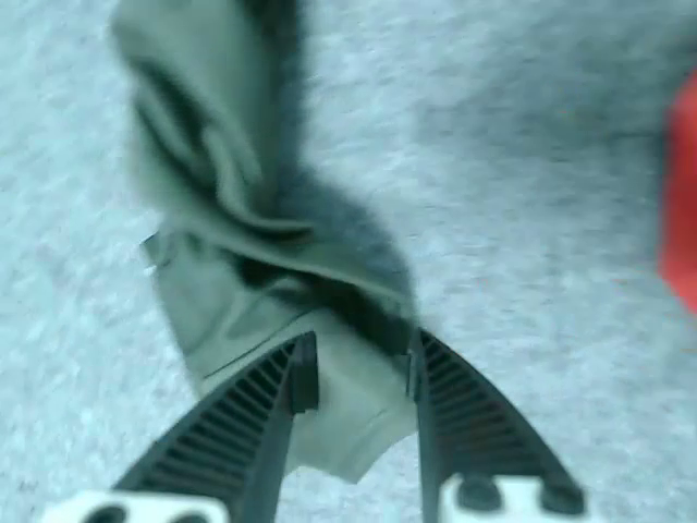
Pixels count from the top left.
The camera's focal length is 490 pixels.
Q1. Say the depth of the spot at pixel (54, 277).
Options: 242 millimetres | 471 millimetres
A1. 242 millimetres

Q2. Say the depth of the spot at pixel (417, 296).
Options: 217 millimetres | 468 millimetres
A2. 217 millimetres

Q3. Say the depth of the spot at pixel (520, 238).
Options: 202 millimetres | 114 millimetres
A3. 202 millimetres

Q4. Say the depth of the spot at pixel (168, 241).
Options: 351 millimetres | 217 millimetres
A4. 217 millimetres

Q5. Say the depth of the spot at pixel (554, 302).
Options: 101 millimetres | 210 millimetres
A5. 210 millimetres

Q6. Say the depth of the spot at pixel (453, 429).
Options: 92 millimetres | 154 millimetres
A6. 92 millimetres

